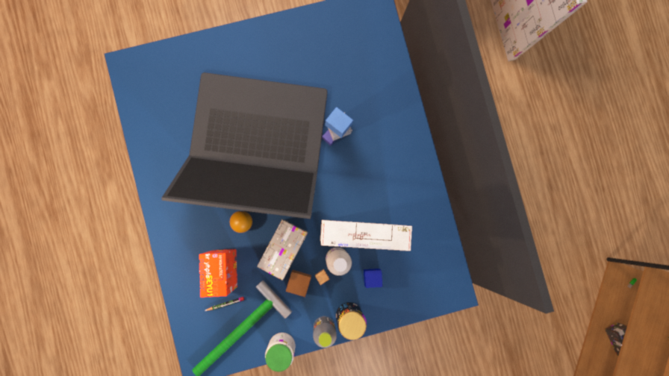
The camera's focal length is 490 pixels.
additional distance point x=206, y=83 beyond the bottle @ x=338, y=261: 0.6ft
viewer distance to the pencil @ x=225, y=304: 4.1ft
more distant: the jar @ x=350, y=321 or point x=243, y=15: point x=243, y=15
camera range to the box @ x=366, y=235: 3.3ft
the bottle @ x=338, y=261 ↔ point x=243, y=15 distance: 4.3ft
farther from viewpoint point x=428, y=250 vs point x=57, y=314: point x=57, y=314
